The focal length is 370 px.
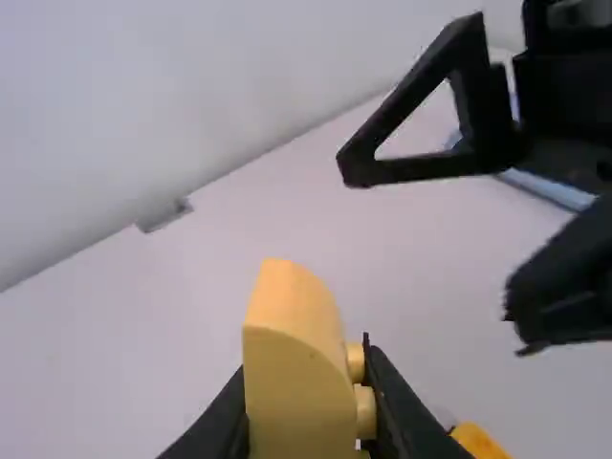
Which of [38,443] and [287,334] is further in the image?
[38,443]

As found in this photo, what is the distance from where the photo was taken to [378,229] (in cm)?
43.2

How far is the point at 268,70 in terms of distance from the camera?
50.1 centimetres

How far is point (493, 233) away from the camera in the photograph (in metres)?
0.424

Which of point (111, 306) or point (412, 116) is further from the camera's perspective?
point (412, 116)

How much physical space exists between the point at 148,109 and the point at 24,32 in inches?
4.82

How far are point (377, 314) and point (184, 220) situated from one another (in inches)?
9.98

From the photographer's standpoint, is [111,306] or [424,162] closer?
[424,162]

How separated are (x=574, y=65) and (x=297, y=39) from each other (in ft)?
1.466

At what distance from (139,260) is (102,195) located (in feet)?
0.304

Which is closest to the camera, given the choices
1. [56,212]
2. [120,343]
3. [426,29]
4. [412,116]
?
[120,343]

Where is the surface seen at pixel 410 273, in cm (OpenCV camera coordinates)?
(10.0, 4.1, 38.6)

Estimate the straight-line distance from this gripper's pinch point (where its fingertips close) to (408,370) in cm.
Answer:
24.7

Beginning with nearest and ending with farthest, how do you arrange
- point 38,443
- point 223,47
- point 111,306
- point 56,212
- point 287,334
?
1. point 287,334
2. point 38,443
3. point 111,306
4. point 56,212
5. point 223,47

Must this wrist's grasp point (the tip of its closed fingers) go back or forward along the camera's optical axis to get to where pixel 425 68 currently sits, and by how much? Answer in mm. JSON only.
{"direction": "forward", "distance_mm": 45}

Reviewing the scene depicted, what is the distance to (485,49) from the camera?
0.143 meters

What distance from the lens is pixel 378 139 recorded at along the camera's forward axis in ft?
0.473

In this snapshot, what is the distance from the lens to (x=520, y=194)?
1.548 feet

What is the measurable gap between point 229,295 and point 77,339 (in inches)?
5.50

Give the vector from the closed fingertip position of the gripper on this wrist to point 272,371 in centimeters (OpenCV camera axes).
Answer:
(-0.8, -1.0, -3.0)

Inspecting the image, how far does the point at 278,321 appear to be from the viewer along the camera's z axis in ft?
0.219

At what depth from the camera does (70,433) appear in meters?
0.282

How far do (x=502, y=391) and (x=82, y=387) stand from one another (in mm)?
345

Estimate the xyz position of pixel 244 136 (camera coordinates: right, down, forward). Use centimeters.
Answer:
(-9.9, -13.7, 52.9)

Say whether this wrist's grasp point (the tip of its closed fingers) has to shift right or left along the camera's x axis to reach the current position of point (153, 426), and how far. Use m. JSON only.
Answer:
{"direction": "left", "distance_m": 0.124}

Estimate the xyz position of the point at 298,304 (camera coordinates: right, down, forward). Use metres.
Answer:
(-0.003, 0.014, 0.075)

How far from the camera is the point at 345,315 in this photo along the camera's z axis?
13.87 inches
